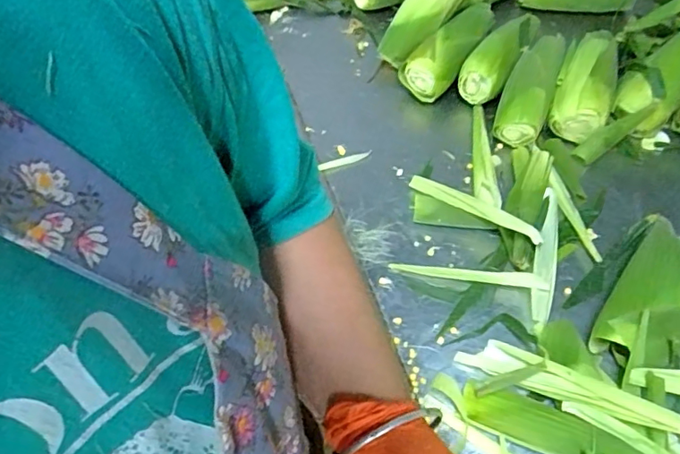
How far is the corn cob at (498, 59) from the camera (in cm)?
81.7
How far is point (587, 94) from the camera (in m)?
0.748
